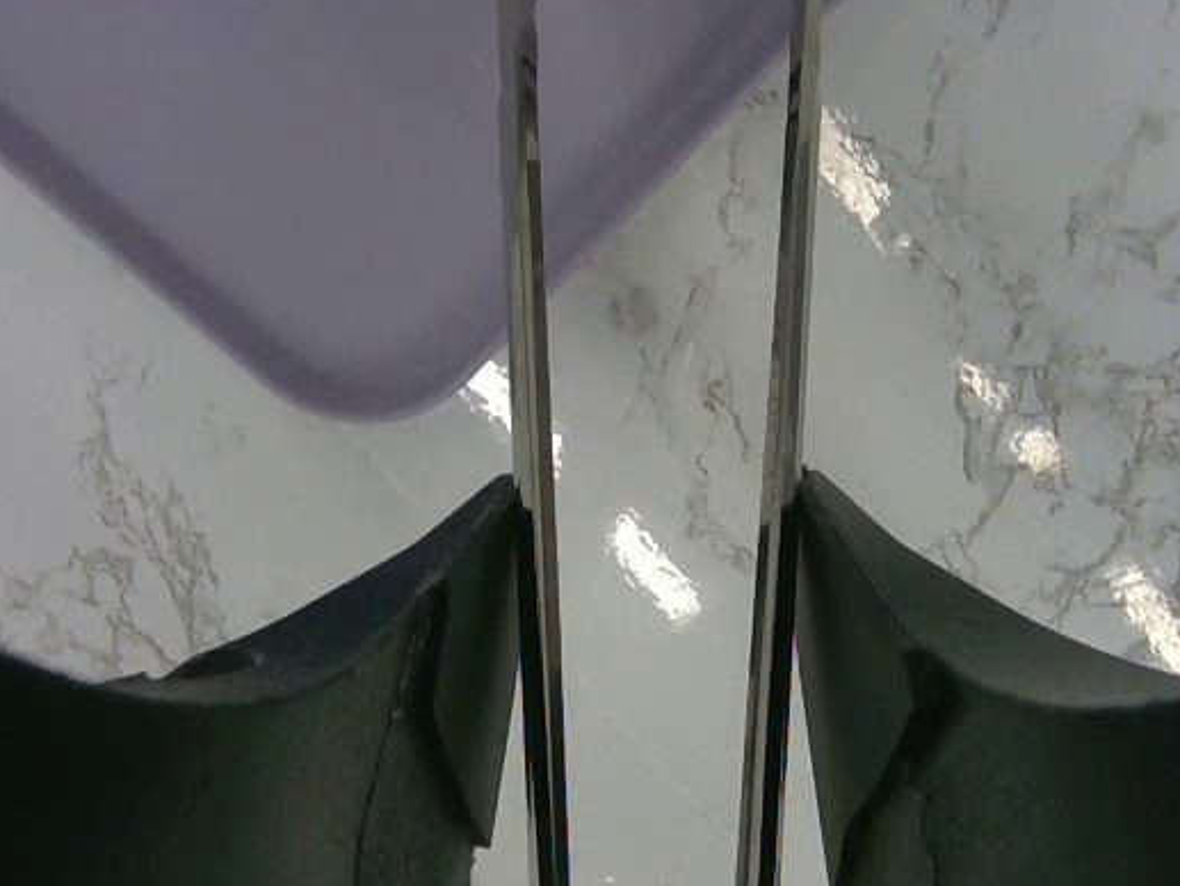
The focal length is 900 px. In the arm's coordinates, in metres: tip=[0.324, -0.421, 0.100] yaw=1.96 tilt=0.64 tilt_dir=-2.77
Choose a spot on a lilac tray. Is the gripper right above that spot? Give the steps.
Lilac tray: at (224, 37)
Spot straight below the gripper: (655, 375)
Error right in the picture ≈ -0.099 m
Error up in the picture ≈ 0.083 m
Picture right, in the arm's axes = (cos(yaw), sin(yaw)) = (cos(1.96), sin(1.96)) = (-0.379, 0.925)
Picture up, in the arm's axes = (-sin(yaw), cos(yaw)) = (-0.925, -0.379)
Move = error right × picture right + error up × picture up = -0.099 × (-0.379, 0.925) + 0.083 × (-0.925, -0.379) = (-0.039, -0.123) m
Goal = tip + move = (0.324, -0.421) + (-0.039, -0.123) = (0.285, -0.544) m
Length of the move = √((-0.039)² + (-0.123)²) = 0.129 m
Lined up (within 0.02 m)? 0.129 ≥ 0.02, so no
